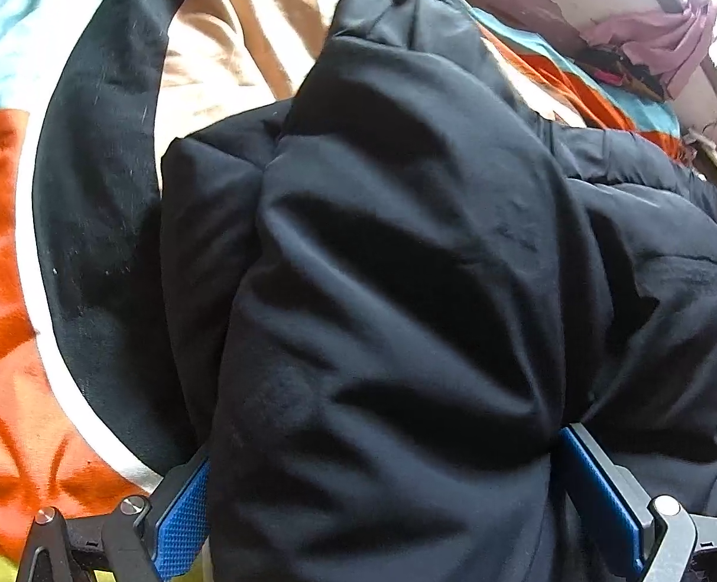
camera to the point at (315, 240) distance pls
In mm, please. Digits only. 82
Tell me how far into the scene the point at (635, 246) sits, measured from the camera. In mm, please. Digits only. 97
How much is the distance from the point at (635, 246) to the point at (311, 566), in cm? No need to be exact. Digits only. 13
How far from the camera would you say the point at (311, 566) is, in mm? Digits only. 60
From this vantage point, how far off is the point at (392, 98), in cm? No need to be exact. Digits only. 8
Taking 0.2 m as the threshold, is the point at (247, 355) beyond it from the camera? no
